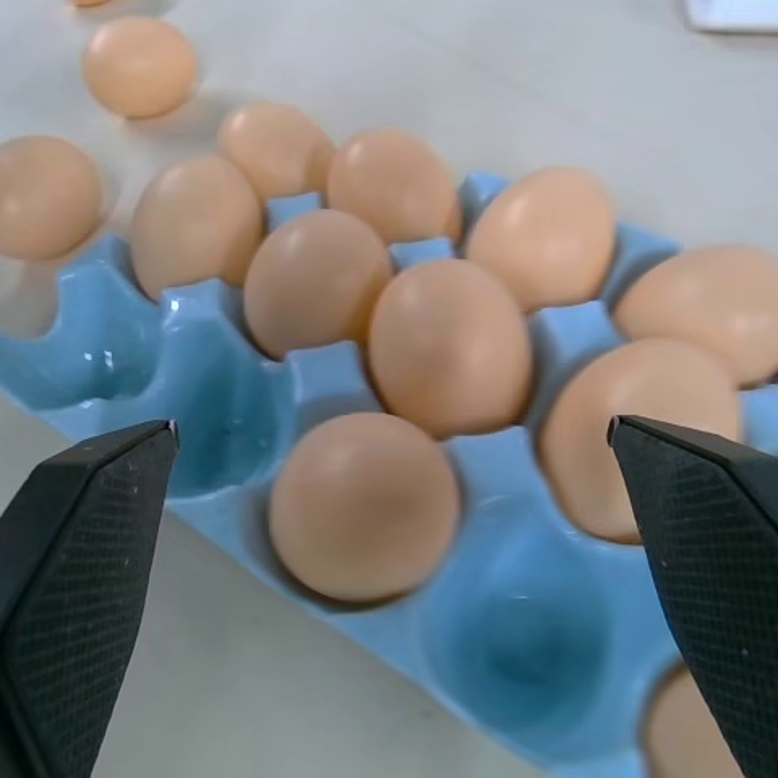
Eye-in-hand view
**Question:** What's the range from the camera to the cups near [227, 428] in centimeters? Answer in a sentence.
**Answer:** From the lens, the cups near [227, 428] is about 17.3 cm away.

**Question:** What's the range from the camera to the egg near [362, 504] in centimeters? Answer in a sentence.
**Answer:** From the lens, the egg near [362, 504] is about 12.3 cm away.

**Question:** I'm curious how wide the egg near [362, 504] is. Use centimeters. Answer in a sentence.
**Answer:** The width of the egg near [362, 504] is 3.7 cm.

